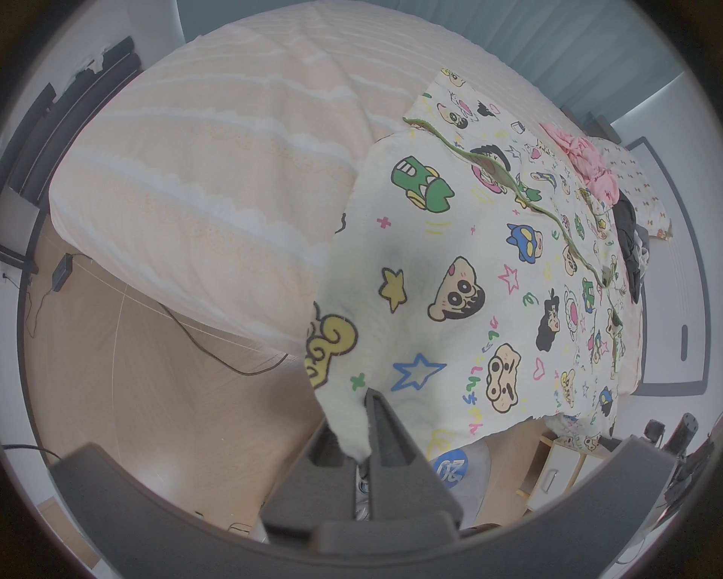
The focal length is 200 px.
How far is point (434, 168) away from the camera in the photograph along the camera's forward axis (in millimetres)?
128

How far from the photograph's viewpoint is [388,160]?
123 millimetres

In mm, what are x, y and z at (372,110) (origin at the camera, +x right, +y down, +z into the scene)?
(11, -176, 149)

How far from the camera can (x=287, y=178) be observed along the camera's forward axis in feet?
0.382

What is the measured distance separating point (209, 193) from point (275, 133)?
0.068 m

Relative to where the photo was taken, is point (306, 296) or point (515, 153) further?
point (515, 153)

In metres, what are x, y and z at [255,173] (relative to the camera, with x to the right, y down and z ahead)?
(-0.072, -0.080, 0.113)

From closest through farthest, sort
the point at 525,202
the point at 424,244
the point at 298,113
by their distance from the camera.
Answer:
the point at 424,244
the point at 298,113
the point at 525,202

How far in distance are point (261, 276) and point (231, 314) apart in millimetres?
46

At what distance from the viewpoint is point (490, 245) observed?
0.122 m

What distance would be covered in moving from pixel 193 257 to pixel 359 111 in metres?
0.186

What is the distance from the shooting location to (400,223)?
0.105 m

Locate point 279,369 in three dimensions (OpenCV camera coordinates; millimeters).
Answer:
(-225, 221, 498)

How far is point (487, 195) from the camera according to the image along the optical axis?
13.1cm

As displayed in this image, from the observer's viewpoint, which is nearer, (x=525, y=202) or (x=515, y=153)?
(x=525, y=202)

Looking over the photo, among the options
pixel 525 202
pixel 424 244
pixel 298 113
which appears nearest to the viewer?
pixel 424 244

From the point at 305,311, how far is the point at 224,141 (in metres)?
0.150

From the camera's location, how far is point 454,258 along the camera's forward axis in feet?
0.370

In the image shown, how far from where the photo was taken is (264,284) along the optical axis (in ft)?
0.376

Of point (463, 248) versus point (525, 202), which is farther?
point (525, 202)

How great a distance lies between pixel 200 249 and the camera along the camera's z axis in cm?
10.9

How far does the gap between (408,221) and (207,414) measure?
695 mm

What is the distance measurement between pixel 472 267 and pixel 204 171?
20.2 centimetres
